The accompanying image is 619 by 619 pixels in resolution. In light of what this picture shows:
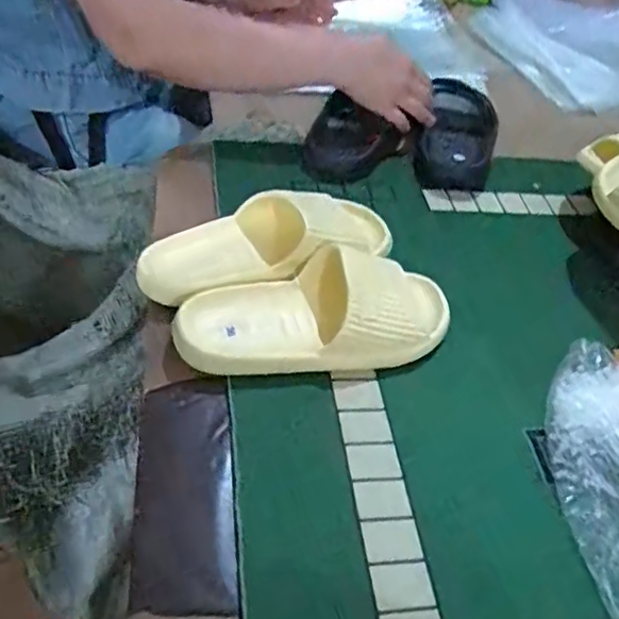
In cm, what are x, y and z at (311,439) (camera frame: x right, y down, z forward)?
(0.1, 9.8, 49.1)

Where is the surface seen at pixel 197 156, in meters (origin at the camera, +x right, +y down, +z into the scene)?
(-0.130, -0.177, 0.753)

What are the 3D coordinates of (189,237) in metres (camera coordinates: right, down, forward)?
(-0.113, -0.068, 0.614)

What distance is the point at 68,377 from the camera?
29.87 inches

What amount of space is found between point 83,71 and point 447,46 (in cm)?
61.9

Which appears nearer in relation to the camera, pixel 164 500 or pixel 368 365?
pixel 164 500

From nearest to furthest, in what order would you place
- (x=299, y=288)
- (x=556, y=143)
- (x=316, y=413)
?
(x=316, y=413) → (x=299, y=288) → (x=556, y=143)

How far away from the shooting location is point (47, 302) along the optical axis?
3.323 ft

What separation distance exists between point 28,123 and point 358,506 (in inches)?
30.63

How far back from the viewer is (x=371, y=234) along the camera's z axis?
25.01 inches

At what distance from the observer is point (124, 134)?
100.5 cm

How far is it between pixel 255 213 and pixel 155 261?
0.109 metres

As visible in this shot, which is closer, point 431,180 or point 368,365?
point 368,365

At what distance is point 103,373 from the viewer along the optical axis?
775 millimetres

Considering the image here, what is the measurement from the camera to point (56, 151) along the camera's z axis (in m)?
0.995

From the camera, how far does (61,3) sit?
0.884 meters

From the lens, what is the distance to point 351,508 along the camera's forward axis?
457mm

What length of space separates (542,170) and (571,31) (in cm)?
45.4

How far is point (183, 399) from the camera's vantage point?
510 mm

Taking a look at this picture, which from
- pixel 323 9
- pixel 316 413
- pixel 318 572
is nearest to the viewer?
pixel 318 572

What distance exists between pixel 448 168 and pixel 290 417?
396 millimetres

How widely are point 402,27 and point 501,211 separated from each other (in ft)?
1.760
